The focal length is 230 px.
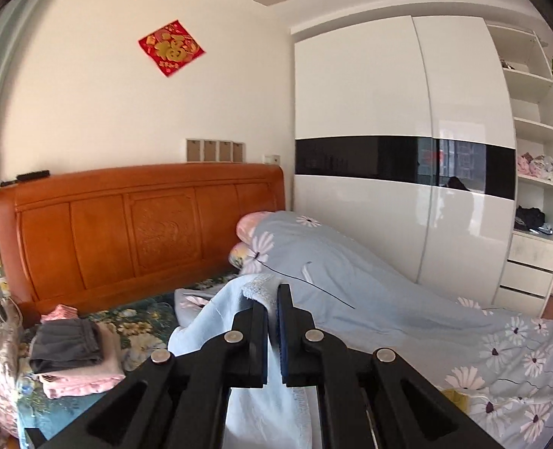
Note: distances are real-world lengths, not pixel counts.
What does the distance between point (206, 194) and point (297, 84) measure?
4.070 feet

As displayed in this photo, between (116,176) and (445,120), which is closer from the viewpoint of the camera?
(116,176)

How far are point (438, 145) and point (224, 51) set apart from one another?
1.48 metres

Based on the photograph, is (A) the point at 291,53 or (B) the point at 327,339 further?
(A) the point at 291,53

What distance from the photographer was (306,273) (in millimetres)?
871

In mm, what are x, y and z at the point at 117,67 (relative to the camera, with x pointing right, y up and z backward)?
(-814, 833, -784)

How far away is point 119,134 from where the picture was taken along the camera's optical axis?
2.938ft

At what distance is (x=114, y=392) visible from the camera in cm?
4.3

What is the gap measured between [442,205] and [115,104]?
188.8 cm

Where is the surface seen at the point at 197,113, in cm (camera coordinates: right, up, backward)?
(-45.6, 65.1, -118.5)

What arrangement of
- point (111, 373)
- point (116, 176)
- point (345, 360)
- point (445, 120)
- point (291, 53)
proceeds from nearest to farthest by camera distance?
point (345, 360) < point (111, 373) < point (116, 176) < point (445, 120) < point (291, 53)

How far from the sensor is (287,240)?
100.4 cm

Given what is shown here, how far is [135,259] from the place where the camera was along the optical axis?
3.031 feet

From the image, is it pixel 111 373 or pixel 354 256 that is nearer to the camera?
pixel 111 373

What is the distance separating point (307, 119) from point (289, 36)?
888mm

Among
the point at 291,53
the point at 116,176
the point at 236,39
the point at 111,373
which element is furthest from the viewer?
the point at 291,53

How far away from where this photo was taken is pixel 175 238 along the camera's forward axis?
3.515 ft

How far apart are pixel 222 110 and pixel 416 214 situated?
4.499ft

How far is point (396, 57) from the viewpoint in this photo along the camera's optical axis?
3.534ft

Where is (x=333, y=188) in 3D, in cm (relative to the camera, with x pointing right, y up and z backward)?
(41.6, 26.4, -164.4)

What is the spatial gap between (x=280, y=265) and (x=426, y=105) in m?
1.27

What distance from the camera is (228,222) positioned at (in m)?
1.30

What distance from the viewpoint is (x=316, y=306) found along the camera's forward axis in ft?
2.71
